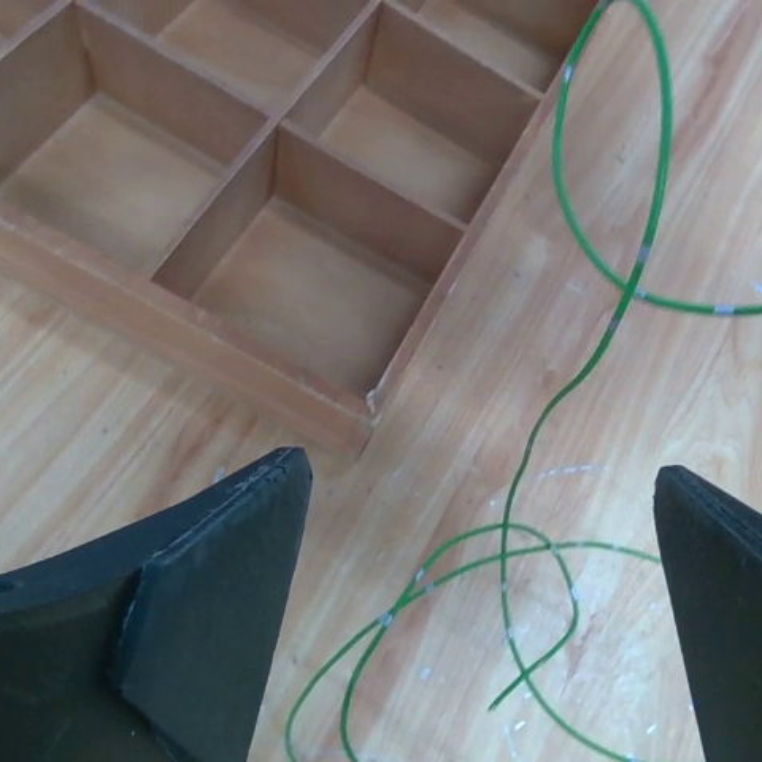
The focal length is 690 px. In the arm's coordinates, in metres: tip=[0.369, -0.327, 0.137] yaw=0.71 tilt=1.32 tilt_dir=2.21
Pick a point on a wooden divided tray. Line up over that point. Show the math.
Wooden divided tray: pixel (161, 154)
Going straight down, the gripper lands at: (393, 568)
Error right in the picture ≈ -0.112 m
Error up in the picture ≈ 0.160 m
Picture right, in the arm's axes = (cos(yaw), sin(yaw)) = (cos(0.71), sin(0.71)) = (0.758, 0.652)
Picture up, in the arm's axes = (-sin(yaw), cos(yaw)) = (-0.652, 0.758)
Move = error right · picture right + error up · picture up = -0.112 · (0.758, 0.652) + 0.160 · (-0.652, 0.758) = (-0.189, 0.048) m
New position = tip + move = (0.369, -0.327) + (-0.189, 0.048) = (0.180, -0.279) m
Length of the move = √((-0.189)² + 0.048²) = 0.195 m
Lined up before the move (within 0.02 m)? 0.195 ≥ 0.02, so no
